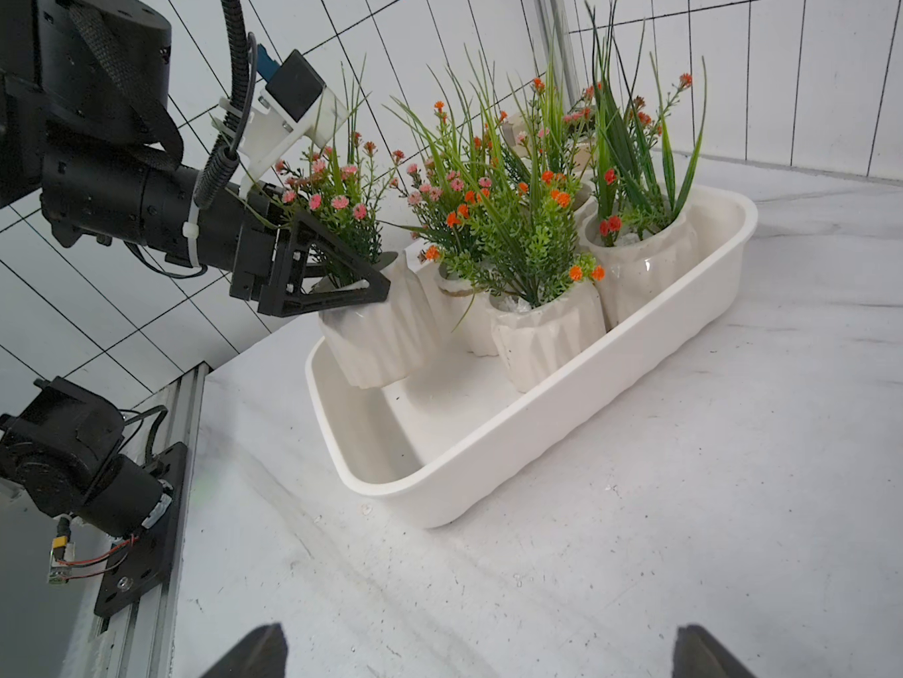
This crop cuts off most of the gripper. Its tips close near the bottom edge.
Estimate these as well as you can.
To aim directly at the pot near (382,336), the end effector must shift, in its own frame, down.
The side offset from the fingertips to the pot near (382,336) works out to 76 mm left.
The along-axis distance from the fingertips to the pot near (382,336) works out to 267 mm.
